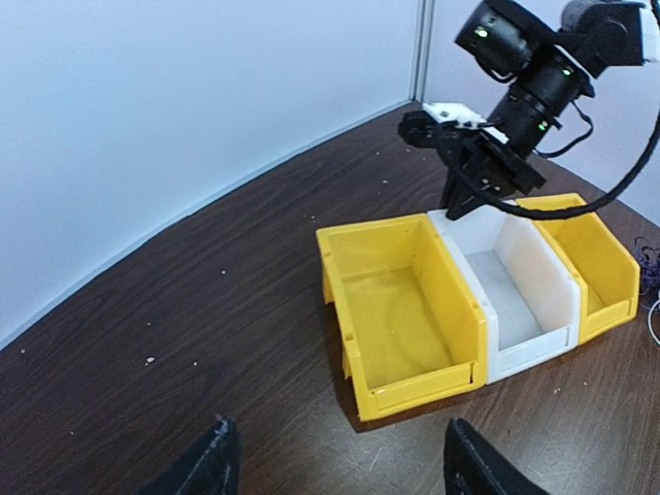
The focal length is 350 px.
Q: Which way should the wrist camera pan, left or right, to push the white plastic bin seen at (526, 291) out of the image soonest?
A) left B) right
A: A
Q: If the white plastic bin seen at (526, 291) had to be moved to sit on the centre marker, should it go right or left?
A) right B) left
A: B
